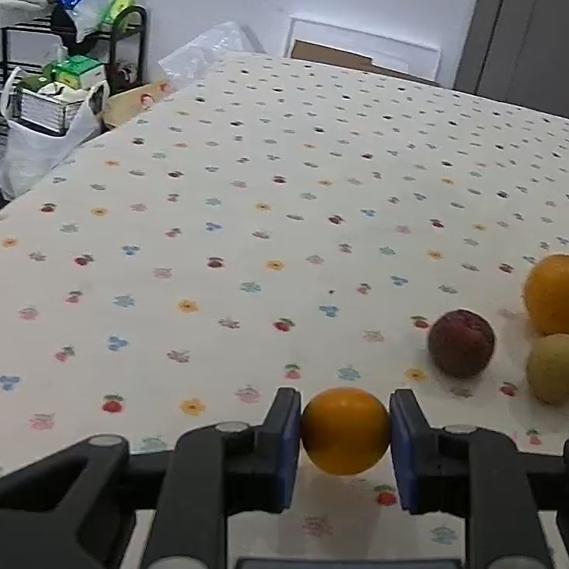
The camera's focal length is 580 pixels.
To shift the view from the dark red fruit at (x=461, y=337) toward the small yellow-green round fruit at (x=560, y=365), should the camera pan left or right? right
In the camera view, does sliding the small yellow-green round fruit at (x=560, y=365) away from the dark red fruit at (x=461, y=337) mean moving it right or left? right
